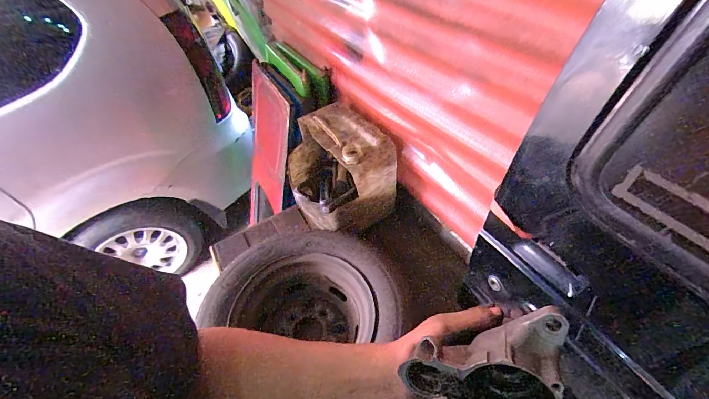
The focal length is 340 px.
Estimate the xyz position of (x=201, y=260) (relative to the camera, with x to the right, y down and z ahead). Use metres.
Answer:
(-0.774, 0.307, 1.719)

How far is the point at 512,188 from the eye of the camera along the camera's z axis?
55.7cm

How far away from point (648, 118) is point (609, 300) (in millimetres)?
344

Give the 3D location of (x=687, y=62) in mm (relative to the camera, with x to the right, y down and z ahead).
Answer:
(313, -128, 320)

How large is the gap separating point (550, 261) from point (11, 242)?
65.9 cm

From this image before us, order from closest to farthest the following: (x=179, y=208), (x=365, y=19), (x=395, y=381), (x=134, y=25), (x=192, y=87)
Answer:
(x=395, y=381) < (x=365, y=19) < (x=134, y=25) < (x=192, y=87) < (x=179, y=208)

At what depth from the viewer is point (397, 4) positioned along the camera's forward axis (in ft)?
2.133

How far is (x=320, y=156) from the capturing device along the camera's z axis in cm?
103.1

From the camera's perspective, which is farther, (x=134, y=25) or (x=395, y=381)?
(x=134, y=25)

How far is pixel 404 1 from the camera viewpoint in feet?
2.080

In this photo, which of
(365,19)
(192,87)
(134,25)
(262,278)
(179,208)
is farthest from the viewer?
(179,208)

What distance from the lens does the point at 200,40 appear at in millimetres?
1337

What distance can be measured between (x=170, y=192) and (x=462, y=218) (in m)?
1.243

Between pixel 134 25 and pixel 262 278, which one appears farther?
pixel 134 25

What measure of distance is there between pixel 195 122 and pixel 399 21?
3.478 feet

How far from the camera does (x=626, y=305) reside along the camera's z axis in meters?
0.564

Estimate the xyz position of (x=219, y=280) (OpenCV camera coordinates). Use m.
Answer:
(-0.330, 0.198, 0.829)

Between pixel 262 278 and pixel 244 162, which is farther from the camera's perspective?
pixel 244 162

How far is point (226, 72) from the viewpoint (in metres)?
2.332

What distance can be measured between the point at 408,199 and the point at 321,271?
317 millimetres

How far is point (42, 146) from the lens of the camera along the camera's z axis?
3.998ft

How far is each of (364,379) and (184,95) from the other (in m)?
1.384

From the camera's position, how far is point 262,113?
1250 millimetres
